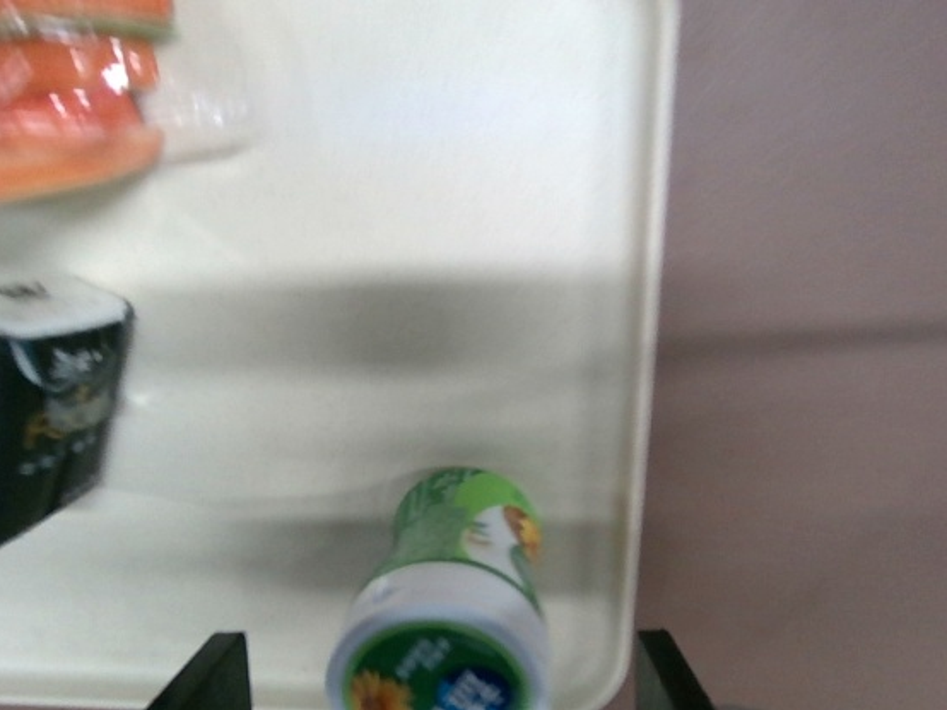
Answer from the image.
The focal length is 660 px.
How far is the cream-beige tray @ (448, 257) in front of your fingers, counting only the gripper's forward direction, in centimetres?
Depth-wise, along the approach, the cream-beige tray @ (448, 257) lies in front of the fingers by 6.4 cm.

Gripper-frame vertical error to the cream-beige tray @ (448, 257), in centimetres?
The up/down offset of the cream-beige tray @ (448, 257) from the tool axis, in the tool frame, is 9.4 cm up.

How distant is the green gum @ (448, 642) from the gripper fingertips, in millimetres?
The green gum @ (448, 642) is located 5 mm from the end effector's fingertips.

